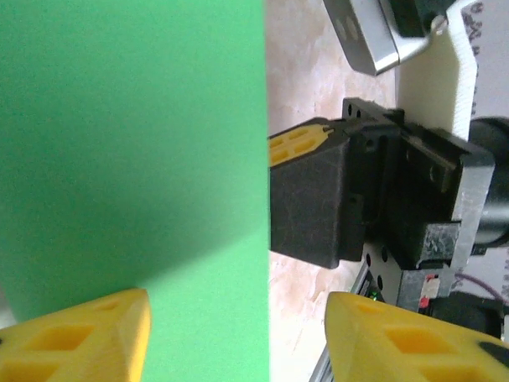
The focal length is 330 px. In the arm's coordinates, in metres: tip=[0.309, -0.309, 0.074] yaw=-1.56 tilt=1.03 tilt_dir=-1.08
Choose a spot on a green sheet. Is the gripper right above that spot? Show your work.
Green sheet: at (120, 107)
Where the gripper would land: (192, 294)
Error right in the picture ≈ -0.025 m
Error up in the picture ≈ 0.054 m
Picture right, in the arm's axes = (cos(yaw), sin(yaw)) = (cos(-1.56), sin(-1.56)) = (0.011, -1.000)
Picture up, in the arm's axes = (-sin(yaw), cos(yaw)) = (1.000, 0.011)
Move = error right × picture right + error up × picture up = -0.025 × (0.011, -1.000) + 0.054 × (1.000, 0.011) = (0.054, 0.026) m
Target = tip + move = (0.309, -0.309) + (0.054, 0.026) = (0.363, -0.283) m
Distance to move = √(0.054² + 0.026²) = 0.060 m
Lined up (within 0.02 m)? 0.060 ≥ 0.02, so no
